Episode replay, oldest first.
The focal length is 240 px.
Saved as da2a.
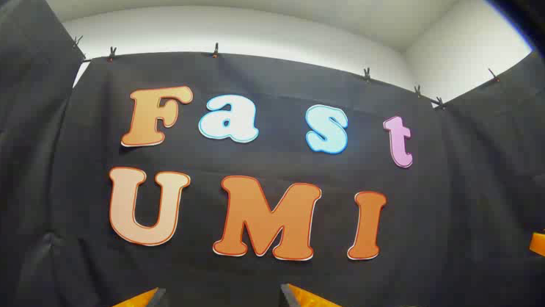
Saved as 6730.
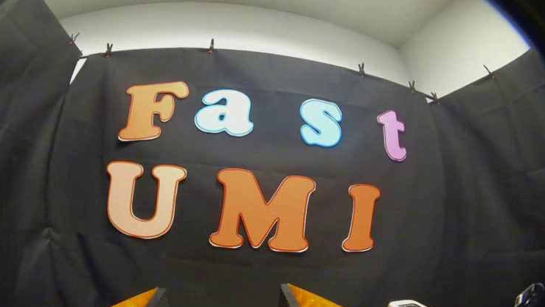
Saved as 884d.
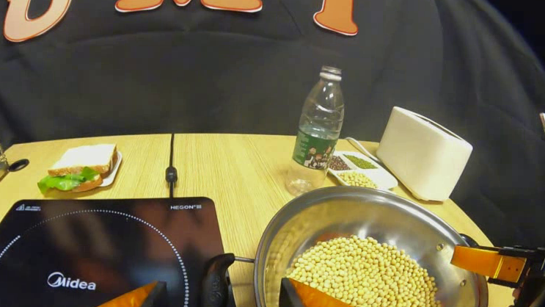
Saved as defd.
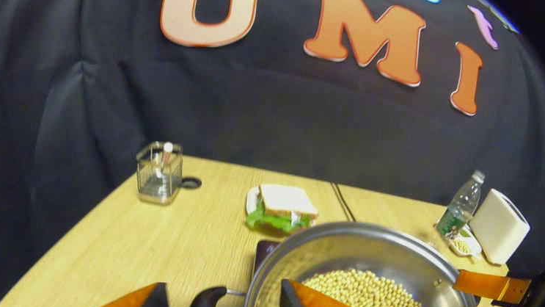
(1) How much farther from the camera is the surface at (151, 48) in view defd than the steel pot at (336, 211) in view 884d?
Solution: 33.2 cm
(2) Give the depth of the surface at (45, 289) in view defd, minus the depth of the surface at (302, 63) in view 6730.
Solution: -102.5 cm
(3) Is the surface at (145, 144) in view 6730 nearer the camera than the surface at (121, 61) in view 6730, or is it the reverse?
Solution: the surface at (145, 144) in view 6730
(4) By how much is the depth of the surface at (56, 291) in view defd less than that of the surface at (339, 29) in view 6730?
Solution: 173.5 cm
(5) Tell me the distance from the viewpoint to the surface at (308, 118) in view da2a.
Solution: 101.0 cm
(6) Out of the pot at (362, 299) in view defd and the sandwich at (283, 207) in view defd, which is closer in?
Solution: the pot
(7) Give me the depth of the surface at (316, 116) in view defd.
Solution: 67.9 cm
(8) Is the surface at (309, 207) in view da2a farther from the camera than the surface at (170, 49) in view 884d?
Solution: yes
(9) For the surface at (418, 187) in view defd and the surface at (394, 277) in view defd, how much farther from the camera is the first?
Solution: 50.8 cm
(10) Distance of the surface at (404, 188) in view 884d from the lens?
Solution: 46.9 cm
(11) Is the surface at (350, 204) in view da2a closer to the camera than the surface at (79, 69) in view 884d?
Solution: no
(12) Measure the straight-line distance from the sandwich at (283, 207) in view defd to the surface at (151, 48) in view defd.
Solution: 65.6 cm
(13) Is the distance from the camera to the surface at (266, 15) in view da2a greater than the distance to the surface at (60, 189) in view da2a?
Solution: yes
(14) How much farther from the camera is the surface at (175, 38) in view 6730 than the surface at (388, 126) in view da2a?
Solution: 23.2 cm
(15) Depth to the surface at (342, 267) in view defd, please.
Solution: 26.1 cm
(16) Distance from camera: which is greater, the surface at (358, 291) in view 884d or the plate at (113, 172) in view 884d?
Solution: the plate at (113, 172) in view 884d
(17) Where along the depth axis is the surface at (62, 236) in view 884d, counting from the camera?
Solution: 14.3 cm
